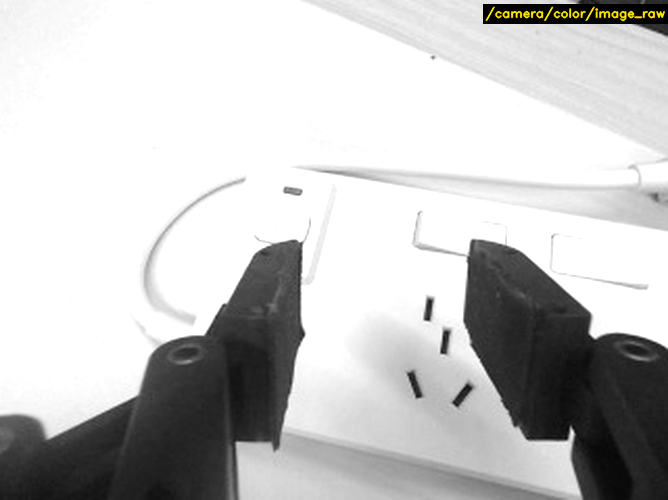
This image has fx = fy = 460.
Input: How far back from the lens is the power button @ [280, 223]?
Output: I'd say 15.2 centimetres.
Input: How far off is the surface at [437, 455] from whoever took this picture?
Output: Around 12.3 centimetres.
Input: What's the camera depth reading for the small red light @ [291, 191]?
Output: Approximately 15.7 centimetres.
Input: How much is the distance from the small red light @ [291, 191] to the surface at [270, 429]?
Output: Straight line: 9.7 centimetres.
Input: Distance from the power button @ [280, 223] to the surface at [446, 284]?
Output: That's roughly 5.7 centimetres.
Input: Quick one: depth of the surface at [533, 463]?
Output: Depth: 12.0 centimetres.
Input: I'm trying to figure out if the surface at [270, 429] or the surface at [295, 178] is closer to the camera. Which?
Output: The surface at [270, 429] sits closer.
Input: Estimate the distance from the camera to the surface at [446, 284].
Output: Estimated at 14.1 centimetres.
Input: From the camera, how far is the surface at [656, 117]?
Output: It's roughly 22.0 centimetres from the lens.
